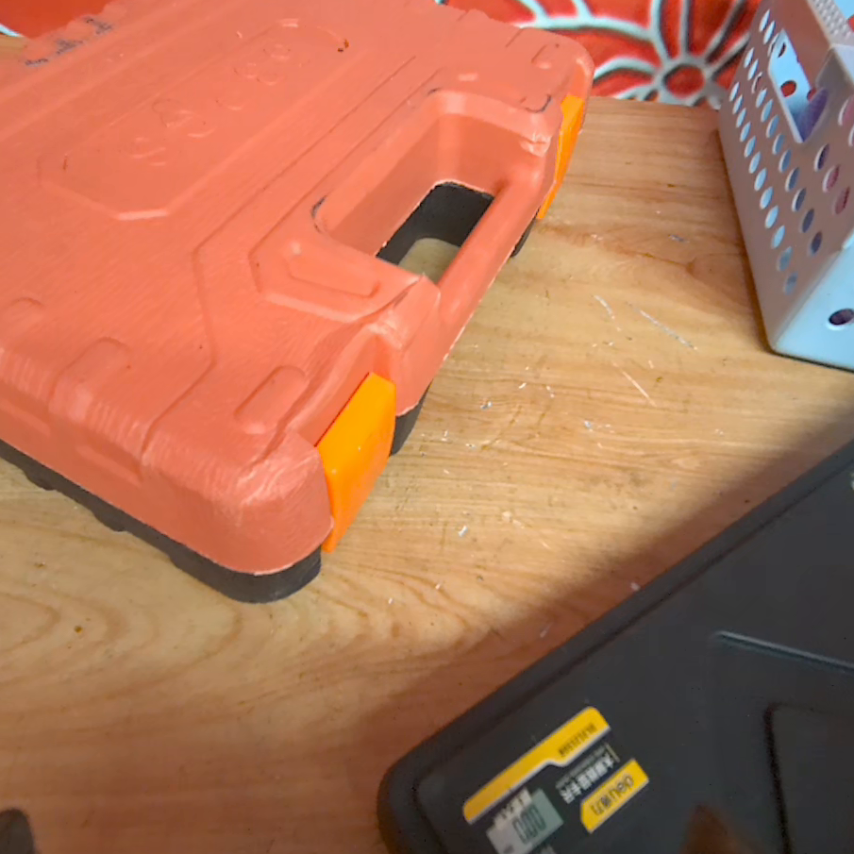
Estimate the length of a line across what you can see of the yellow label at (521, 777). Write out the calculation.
Physical size ≈ 3.9 cm
Edge pixels: (465, 821), (601, 716)
Size in pixels = sqrt((601 - 465)^2 + (821 - 716)^2) = 172 px
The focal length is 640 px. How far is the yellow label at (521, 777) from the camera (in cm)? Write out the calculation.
Depth = focal length * physical size / size in pixels = 640 * 3.9 / 172 = 14.5 cm
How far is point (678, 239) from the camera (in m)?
0.290
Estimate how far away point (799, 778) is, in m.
0.138
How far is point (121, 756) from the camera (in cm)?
15.0
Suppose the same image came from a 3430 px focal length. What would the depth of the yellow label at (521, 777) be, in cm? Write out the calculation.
Depth = focal length * physical size / size in pixels = 3430 * 3.9 / 172 = 77.8 cm
